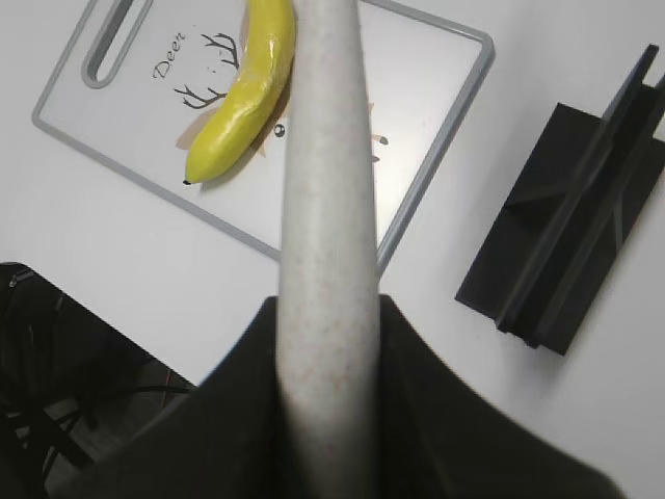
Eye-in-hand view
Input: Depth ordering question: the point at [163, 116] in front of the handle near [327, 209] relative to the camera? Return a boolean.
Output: False
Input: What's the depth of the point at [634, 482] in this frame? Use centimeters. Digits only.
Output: 32.4
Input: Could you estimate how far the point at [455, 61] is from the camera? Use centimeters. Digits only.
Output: 38.2
